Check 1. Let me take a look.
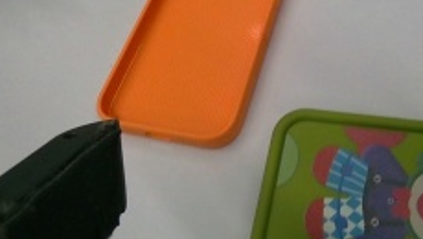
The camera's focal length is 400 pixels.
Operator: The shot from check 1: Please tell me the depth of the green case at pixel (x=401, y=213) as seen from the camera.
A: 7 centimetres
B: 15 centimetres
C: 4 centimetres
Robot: B
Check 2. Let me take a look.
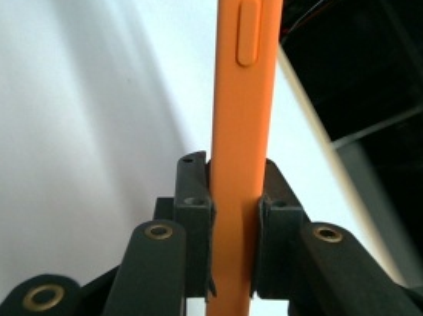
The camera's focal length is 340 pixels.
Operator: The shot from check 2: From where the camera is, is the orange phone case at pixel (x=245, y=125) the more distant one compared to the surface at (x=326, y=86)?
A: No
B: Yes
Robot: A
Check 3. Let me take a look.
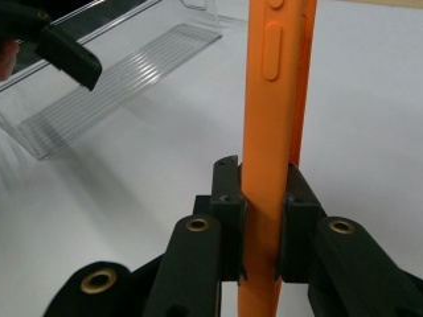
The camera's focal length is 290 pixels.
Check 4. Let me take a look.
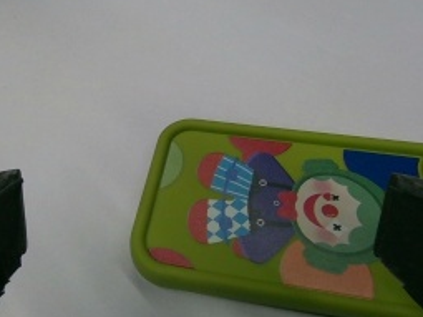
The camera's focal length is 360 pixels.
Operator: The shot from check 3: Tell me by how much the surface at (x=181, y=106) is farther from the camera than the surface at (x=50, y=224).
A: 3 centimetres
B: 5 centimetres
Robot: B
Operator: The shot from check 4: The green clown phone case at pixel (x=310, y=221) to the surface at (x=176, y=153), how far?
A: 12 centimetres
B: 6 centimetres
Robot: B
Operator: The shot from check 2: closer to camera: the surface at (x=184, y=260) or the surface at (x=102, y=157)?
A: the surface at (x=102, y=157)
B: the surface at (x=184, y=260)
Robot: B
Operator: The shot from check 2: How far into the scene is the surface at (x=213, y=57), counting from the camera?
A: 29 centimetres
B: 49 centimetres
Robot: A
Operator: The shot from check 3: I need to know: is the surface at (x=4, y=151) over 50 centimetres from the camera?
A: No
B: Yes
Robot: A
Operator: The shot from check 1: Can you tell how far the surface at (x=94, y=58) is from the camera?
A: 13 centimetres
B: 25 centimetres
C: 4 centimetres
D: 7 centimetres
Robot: B
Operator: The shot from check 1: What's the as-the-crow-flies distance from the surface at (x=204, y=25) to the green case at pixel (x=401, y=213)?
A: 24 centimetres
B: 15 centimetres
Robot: B
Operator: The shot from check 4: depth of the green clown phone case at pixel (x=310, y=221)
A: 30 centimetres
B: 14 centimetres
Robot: B
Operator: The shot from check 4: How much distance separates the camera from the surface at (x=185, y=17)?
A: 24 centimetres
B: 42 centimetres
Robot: A
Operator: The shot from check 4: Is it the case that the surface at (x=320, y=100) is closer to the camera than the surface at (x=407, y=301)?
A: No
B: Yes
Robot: A
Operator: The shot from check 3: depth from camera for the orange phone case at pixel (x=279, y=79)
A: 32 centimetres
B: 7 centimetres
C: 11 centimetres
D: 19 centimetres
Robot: B
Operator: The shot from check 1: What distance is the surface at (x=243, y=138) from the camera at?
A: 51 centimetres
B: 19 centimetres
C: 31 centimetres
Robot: B
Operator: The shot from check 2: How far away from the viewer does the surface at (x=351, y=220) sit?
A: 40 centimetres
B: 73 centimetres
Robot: A
